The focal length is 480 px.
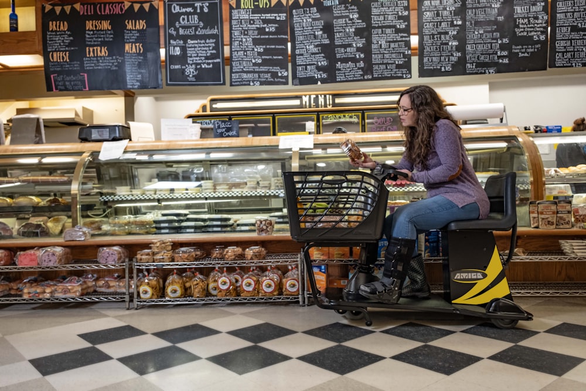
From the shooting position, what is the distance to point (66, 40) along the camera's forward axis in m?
4.38

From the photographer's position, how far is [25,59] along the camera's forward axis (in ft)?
15.9

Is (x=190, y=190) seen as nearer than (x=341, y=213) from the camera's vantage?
No

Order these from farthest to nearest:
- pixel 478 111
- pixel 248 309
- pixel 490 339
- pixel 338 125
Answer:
pixel 338 125 → pixel 478 111 → pixel 248 309 → pixel 490 339

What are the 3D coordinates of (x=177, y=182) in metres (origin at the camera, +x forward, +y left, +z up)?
(3.74, 0.90, 0.11)

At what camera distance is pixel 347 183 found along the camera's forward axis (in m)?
3.23

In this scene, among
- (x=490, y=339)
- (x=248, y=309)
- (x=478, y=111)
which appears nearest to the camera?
(x=490, y=339)

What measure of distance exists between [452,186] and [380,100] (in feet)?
15.2

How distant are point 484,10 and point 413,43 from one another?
2.17 ft

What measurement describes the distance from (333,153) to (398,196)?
23.6 inches

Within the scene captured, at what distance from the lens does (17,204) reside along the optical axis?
3793mm

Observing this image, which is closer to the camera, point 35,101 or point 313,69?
point 313,69

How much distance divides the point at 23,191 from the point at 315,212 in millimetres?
2419

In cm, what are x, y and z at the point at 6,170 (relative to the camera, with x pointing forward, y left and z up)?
(382, 228, 20)

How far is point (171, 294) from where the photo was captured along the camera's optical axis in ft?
11.1

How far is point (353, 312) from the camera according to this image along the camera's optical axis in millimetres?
2891

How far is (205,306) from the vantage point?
3361 millimetres

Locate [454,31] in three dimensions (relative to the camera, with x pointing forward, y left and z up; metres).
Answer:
(4.14, -1.39, 1.41)

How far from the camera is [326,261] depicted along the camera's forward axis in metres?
3.23

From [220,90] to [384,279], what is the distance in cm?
548

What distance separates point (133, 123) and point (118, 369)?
7.65 feet

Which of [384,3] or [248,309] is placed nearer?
[248,309]

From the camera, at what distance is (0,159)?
3.80 m
